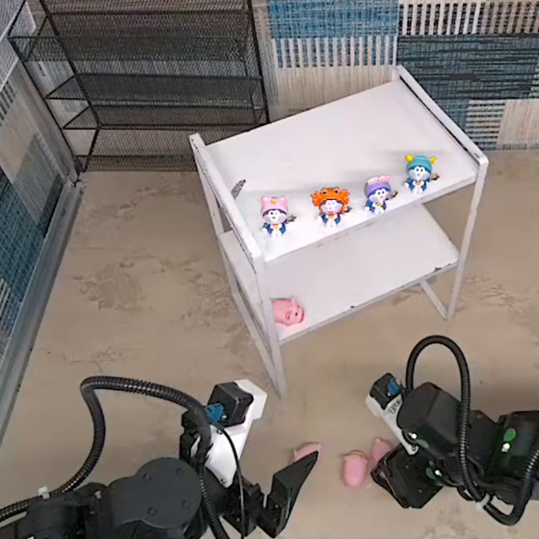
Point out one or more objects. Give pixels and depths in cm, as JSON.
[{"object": "orange-haired doll figure", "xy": [331, 202], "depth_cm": 67.1}, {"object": "teal penguin toy", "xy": [419, 169], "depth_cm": 70.1}, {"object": "purple penguin toy", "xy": [377, 190], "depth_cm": 68.3}, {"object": "pink-haired doll figure", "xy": [274, 216], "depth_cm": 66.6}, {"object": "white two-tier shelf", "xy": [334, 204], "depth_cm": 67.2}, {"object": "black wire mesh shelf", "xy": [128, 73], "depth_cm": 111.9}]
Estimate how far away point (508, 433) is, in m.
0.640
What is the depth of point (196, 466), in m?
0.573
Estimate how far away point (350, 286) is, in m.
0.848
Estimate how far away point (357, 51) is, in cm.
109.9
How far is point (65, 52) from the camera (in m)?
1.032
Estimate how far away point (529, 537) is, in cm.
80.4
